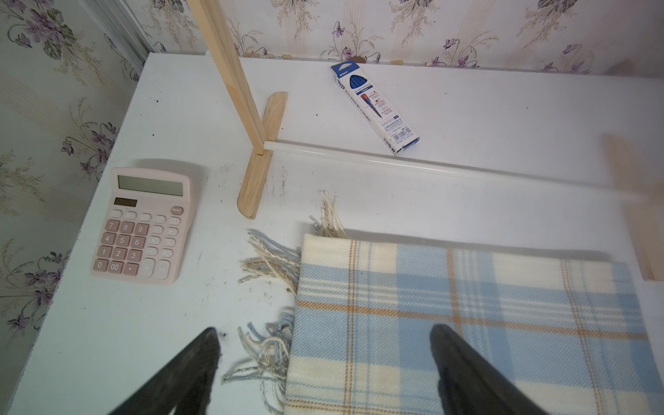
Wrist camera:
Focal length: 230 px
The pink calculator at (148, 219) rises 0.042 m from the table.
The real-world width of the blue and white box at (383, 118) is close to 0.051 m.
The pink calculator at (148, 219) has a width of 0.123 m.
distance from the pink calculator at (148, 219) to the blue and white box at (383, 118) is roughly 0.391 m
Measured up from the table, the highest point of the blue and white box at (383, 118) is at 0.016 m.
